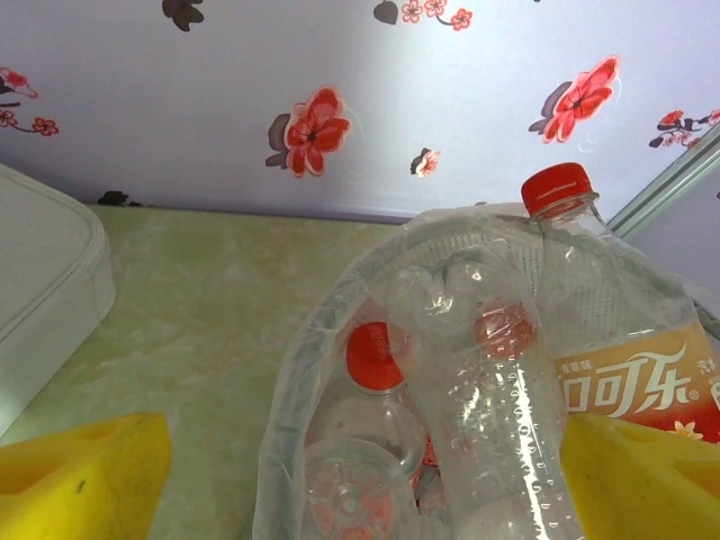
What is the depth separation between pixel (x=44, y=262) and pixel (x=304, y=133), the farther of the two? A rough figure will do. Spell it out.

one hundred sixty-nine millimetres

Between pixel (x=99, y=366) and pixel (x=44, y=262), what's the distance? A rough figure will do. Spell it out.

one hundred five millimetres

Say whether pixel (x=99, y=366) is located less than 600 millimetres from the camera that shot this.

yes

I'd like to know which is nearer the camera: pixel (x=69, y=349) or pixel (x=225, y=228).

pixel (x=69, y=349)

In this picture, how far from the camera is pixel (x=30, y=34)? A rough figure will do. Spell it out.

three hundred fifty-two millimetres

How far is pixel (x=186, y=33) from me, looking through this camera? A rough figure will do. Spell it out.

three hundred seventy-nine millimetres

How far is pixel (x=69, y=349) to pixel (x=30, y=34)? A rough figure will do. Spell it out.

two hundred fifty-six millimetres

